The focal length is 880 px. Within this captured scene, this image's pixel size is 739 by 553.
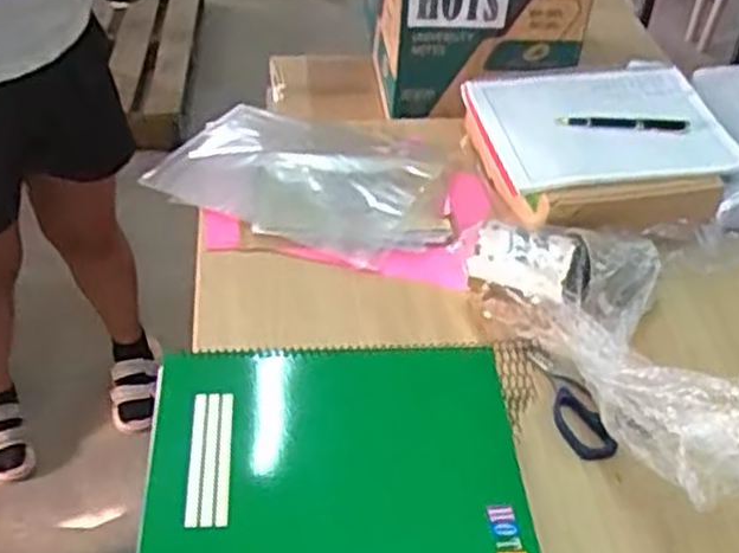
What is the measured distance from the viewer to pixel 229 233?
3.388ft

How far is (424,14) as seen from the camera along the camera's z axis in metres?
1.348

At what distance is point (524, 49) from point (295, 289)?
60.6 centimetres

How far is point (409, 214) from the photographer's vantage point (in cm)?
106.1

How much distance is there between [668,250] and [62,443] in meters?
1.491

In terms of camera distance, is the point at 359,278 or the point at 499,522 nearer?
the point at 499,522

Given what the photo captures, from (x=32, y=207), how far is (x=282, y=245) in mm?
984

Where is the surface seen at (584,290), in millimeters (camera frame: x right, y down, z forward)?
(214, 14, 880)

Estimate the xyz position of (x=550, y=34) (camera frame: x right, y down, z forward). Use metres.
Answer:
(0.275, -0.368, 1.367)

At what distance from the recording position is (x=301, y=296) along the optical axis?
40.24 inches

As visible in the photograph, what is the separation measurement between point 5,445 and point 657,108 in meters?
1.555

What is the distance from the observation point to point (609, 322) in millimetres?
854

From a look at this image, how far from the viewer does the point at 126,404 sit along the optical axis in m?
2.096

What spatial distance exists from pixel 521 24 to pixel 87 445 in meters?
1.328

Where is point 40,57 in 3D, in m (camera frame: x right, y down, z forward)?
(-0.467, -0.311, 1.262)

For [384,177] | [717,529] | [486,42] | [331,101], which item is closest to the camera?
[717,529]

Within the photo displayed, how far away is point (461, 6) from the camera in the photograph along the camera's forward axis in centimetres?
133.9

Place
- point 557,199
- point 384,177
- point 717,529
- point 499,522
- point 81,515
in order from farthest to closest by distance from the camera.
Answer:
point 81,515, point 384,177, point 557,199, point 717,529, point 499,522

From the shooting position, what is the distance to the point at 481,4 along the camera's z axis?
4.391 feet

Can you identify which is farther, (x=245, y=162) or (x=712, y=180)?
(x=245, y=162)

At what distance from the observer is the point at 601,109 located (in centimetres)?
112.4

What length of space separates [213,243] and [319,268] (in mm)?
126
